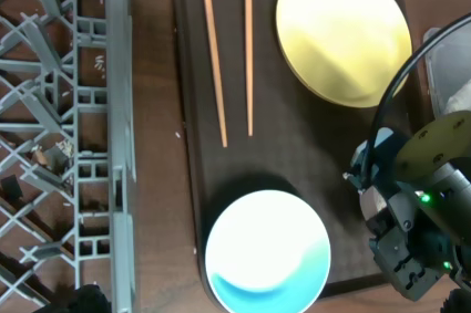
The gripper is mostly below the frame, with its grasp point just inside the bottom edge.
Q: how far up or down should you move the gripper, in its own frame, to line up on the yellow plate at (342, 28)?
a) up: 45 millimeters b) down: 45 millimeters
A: a) up: 45 millimeters
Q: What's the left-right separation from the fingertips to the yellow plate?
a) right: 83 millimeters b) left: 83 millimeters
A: a) right: 83 millimeters
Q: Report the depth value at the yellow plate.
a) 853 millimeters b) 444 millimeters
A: b) 444 millimeters
